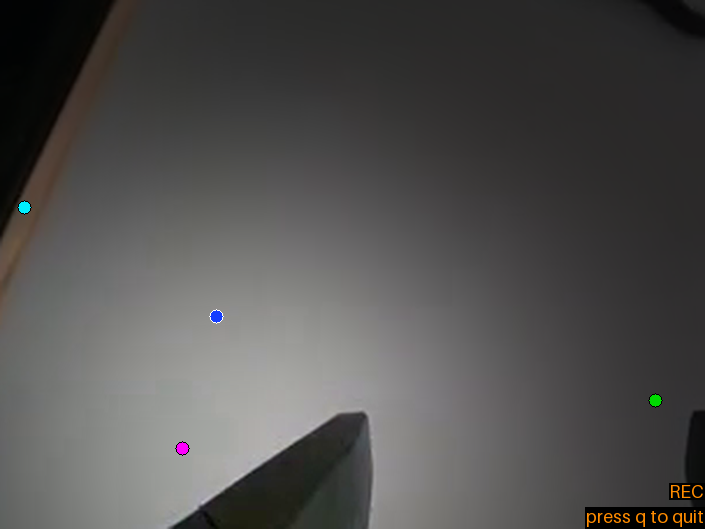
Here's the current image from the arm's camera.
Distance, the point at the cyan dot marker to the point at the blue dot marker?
88 mm
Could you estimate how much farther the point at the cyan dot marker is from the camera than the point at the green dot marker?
45 mm
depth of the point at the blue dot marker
299 mm
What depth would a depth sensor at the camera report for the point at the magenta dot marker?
288 mm
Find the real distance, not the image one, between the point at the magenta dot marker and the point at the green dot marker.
178 mm
